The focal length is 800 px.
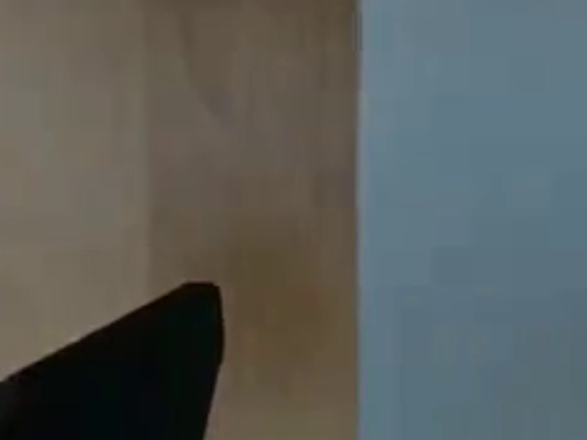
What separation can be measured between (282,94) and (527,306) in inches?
3.19

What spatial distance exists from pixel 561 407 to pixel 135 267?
9.7 centimetres

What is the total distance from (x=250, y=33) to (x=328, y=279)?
0.175 ft

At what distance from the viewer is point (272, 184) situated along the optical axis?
165mm

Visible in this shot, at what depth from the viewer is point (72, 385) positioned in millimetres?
78

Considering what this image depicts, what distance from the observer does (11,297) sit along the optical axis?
0.173 metres

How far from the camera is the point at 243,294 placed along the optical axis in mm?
166

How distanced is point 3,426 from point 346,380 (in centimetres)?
10.0

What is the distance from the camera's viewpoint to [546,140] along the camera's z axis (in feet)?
0.312

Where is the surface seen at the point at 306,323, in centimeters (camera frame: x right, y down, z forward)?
(0.3, 2.1, 16.4)

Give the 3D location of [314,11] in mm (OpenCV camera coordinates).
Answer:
(5, -43, 163)

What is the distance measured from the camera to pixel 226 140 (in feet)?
0.544

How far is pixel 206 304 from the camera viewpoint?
10.3 cm

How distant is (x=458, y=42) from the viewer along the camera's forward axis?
95mm

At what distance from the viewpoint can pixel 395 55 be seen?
0.097m

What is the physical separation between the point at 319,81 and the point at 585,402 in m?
0.088

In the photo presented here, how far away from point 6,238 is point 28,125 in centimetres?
2.4

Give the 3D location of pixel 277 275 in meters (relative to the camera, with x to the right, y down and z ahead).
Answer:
(-0.003, 0.011, 0.165)
